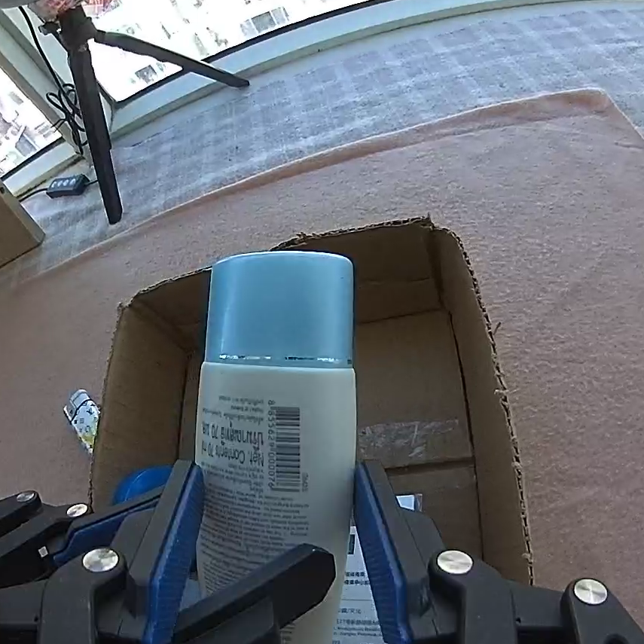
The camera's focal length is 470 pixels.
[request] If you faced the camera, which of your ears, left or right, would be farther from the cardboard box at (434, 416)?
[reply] right
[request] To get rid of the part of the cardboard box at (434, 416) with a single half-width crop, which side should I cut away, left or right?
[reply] right
